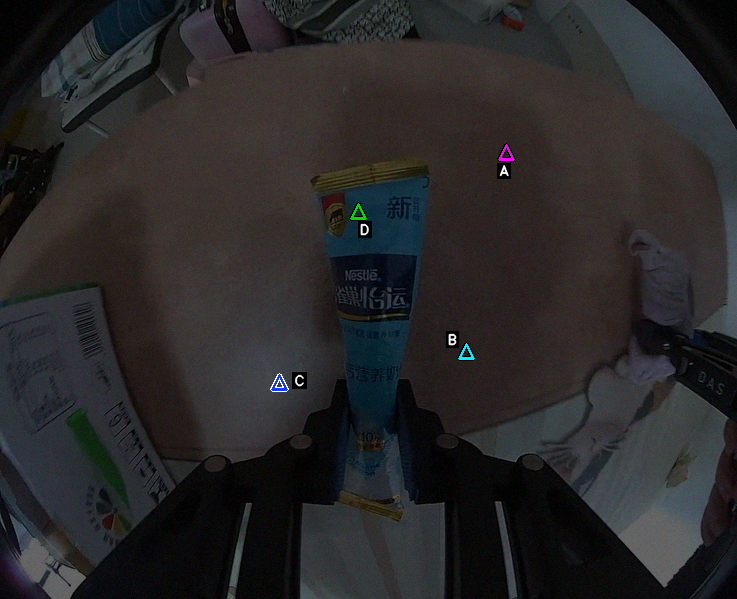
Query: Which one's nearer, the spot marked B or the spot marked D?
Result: The spot marked D
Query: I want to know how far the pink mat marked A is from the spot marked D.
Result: 12 centimeters
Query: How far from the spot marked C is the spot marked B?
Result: 10 centimeters
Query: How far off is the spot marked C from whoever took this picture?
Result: 14 centimeters
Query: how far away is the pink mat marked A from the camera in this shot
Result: 13 centimeters
